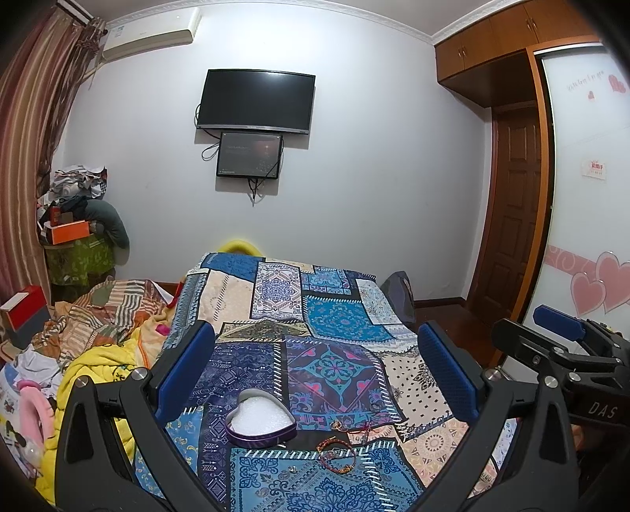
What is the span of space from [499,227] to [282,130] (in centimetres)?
191.1

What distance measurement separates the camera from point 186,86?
46.31 inches

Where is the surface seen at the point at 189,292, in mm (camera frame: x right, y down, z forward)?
(-393, 120, 677)

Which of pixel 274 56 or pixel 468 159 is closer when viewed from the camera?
pixel 274 56

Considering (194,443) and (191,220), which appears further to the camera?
(191,220)

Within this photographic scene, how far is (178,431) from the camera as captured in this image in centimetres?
25.4

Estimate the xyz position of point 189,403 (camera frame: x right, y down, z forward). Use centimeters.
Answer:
(-21.1, 25.1, 30.7)

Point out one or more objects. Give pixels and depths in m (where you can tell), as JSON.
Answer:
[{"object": "patchwork bedspread", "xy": [339, 319], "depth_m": 0.766}, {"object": "red-orange beaded bracelet", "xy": [337, 459]}, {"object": "wooden door", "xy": [515, 213], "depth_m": 1.474}, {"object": "purple heart-shaped box", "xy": [262, 422], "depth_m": 0.277}]

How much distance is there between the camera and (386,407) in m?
0.362

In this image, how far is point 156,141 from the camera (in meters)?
1.240

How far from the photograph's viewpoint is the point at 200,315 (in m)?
0.608

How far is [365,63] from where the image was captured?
1364mm

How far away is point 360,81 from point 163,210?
1649mm

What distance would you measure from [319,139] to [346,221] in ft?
1.960

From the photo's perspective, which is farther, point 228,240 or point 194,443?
point 228,240

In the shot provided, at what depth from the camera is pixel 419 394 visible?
36.9cm

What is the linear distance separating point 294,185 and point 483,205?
175.1 cm

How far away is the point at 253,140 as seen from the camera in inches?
52.45
